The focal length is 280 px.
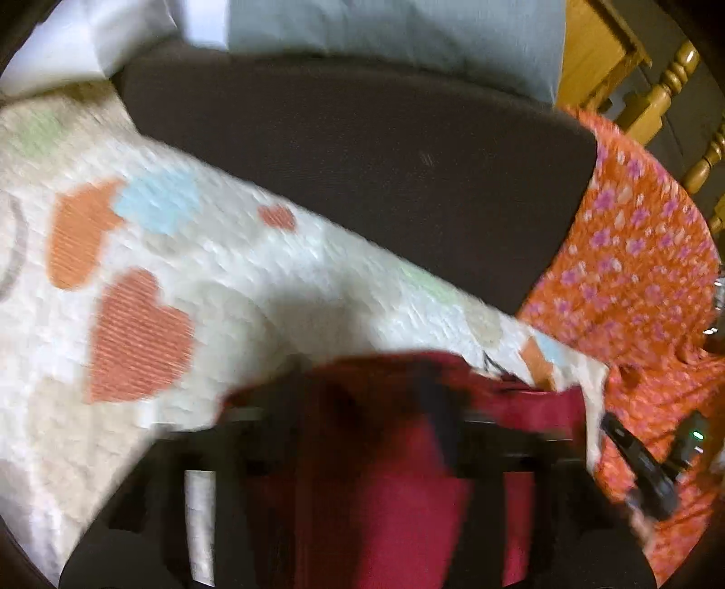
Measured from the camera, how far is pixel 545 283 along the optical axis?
12.39 inches

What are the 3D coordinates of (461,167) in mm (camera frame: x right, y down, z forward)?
(93, -119, 222)

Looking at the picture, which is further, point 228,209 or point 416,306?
point 416,306

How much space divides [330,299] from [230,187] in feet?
0.471

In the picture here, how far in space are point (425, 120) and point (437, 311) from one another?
0.184 metres

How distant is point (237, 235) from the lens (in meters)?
0.208

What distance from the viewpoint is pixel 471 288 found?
33.7 cm

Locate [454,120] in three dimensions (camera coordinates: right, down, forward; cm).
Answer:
(8.1, -15.1, 19.1)

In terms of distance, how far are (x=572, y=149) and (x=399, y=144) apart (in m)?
0.166

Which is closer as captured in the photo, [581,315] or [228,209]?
[228,209]

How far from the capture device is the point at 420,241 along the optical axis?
290 millimetres

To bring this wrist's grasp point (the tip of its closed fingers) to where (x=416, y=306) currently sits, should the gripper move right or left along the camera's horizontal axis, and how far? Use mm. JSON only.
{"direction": "right", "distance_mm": 57}

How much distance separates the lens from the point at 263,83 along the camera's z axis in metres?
0.182

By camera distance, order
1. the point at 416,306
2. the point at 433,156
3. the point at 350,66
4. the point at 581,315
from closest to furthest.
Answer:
the point at 350,66 → the point at 433,156 → the point at 416,306 → the point at 581,315

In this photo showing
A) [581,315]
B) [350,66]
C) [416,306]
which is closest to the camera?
[350,66]

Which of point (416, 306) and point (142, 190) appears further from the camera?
point (416, 306)

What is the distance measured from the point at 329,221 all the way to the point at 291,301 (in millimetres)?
107

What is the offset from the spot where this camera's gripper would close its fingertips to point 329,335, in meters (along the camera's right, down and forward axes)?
(-0.021, -0.008, 0.079)

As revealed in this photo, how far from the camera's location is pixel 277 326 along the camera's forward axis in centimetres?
19.3

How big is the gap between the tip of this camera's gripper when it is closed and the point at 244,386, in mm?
83

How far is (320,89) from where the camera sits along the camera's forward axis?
0.186 metres

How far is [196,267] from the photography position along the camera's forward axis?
0.180 meters

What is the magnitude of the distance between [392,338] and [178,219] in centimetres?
20.5

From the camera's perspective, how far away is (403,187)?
0.810ft

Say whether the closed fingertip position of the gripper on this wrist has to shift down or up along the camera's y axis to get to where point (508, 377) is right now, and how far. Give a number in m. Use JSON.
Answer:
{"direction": "down", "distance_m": 0.051}

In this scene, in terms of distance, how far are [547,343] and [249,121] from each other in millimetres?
488

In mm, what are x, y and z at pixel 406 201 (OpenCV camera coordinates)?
(47, -94, 257)
